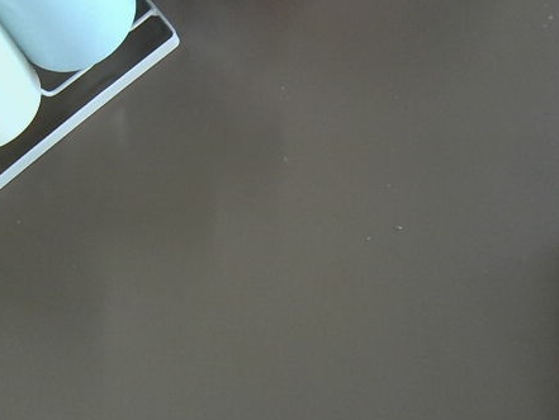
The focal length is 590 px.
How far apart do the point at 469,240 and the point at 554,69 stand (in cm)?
13.3

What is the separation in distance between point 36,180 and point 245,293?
0.168 meters

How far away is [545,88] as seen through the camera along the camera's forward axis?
407mm

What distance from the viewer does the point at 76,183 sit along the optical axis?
412mm

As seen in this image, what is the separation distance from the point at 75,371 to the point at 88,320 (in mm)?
35

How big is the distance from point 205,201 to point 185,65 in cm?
9.9

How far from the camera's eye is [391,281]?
39.3 cm

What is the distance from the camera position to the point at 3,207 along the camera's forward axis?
1.351 ft

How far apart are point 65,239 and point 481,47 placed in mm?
318

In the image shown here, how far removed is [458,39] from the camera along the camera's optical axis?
0.415 meters

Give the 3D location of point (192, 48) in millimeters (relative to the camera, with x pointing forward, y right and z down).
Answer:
(423, -63, -115)

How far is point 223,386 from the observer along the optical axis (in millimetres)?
388

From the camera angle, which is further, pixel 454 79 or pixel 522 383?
pixel 454 79

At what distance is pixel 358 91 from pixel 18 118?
22.0cm

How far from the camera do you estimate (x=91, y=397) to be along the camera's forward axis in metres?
0.390

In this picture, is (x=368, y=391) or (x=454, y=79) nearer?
(x=368, y=391)

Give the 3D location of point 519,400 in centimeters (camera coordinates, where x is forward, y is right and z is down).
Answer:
(37.9, 15.3, 12.2)

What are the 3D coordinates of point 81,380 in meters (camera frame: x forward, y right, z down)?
(0.392, -0.133, 0.114)

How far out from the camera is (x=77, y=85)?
1.374 ft

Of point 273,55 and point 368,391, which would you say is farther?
point 273,55

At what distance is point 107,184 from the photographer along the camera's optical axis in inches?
16.18
